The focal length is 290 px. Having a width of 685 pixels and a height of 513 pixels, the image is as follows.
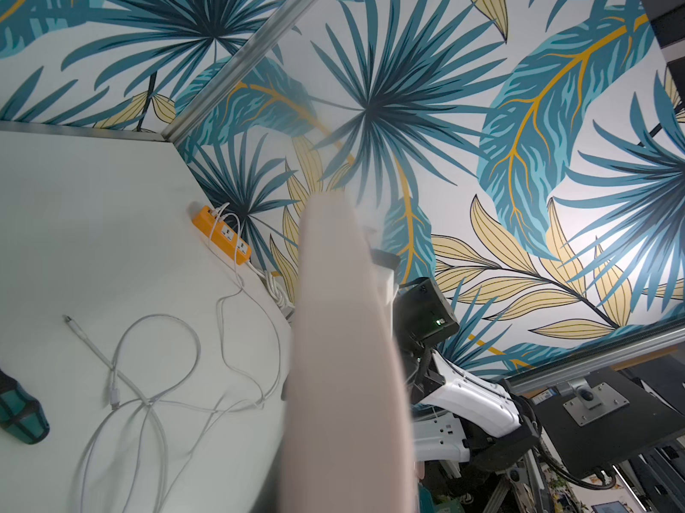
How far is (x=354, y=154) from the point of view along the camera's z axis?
2.313 feet

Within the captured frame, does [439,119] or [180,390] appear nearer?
[180,390]

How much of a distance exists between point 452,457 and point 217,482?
0.35 m

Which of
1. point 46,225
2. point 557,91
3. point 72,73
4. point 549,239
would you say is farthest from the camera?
point 549,239

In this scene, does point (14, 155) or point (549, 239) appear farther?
point (549, 239)

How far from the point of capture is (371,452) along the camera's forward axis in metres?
0.08

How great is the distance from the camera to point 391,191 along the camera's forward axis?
2.343ft

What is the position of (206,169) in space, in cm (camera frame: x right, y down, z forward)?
(-38.3, -22.9, 77.9)

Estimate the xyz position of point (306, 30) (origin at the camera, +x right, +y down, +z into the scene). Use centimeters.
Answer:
(-8.4, -48.2, 65.0)

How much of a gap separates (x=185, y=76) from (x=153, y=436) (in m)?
0.66

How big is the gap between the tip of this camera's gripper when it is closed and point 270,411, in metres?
0.59

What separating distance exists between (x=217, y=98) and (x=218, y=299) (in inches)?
18.81

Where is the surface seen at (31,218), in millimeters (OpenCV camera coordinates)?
(-440, -50, 373)

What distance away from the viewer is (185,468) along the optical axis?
0.40 metres

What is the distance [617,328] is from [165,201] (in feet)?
3.57

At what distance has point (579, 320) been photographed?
2.438ft

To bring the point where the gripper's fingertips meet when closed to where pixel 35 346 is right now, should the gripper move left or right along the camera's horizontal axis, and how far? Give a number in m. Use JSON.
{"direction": "left", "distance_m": 0.363}

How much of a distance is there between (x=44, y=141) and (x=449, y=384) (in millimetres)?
723

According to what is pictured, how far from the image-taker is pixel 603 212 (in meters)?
0.66

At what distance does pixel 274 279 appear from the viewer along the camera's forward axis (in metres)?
0.81

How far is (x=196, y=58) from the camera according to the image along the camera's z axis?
588 mm

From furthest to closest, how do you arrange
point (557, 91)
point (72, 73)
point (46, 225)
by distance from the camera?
1. point (557, 91)
2. point (72, 73)
3. point (46, 225)

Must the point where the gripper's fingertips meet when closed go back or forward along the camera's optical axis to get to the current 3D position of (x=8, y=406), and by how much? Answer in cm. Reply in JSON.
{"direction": "forward", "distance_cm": 16.6}

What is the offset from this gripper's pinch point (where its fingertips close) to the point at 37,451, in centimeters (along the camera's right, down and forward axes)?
(-32.0, 14.6, 18.9)

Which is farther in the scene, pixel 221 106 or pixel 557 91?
pixel 221 106

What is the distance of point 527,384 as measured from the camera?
788mm

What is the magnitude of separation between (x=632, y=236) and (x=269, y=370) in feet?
2.76
